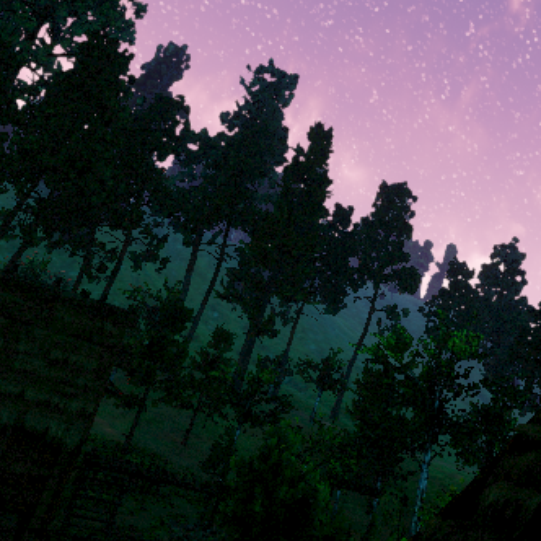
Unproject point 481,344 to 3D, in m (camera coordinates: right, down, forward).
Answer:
(29.50, 10.20, 71.55)

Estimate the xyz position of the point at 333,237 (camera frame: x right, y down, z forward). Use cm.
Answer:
(792, -429, 6411)

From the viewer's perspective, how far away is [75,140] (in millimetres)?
46411

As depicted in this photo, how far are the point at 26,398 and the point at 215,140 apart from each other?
54493 mm

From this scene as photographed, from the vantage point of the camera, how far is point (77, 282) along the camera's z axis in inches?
2061

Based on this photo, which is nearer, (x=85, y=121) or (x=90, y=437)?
(x=90, y=437)

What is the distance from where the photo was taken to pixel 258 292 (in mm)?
63555

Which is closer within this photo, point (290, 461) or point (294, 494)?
point (294, 494)

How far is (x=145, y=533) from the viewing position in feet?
75.2

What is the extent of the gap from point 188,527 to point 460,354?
63.5 feet

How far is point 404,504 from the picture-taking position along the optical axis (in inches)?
1042

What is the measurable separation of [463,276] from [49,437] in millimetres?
57946

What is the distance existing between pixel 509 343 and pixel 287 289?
35262 mm

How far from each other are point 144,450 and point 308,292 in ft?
107

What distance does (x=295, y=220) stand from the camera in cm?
6024

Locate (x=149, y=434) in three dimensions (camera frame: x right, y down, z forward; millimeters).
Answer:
(-8446, 11613, 44218)

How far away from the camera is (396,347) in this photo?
46.1 m

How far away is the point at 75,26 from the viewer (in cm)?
6168

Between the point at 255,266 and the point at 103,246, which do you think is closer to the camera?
the point at 103,246

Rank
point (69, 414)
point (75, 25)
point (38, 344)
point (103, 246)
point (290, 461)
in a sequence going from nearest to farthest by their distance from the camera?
point (290, 461) < point (69, 414) < point (38, 344) < point (103, 246) < point (75, 25)

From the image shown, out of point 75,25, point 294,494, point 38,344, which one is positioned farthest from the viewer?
point 75,25

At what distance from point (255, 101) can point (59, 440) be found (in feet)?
187

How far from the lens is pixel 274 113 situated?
7052cm
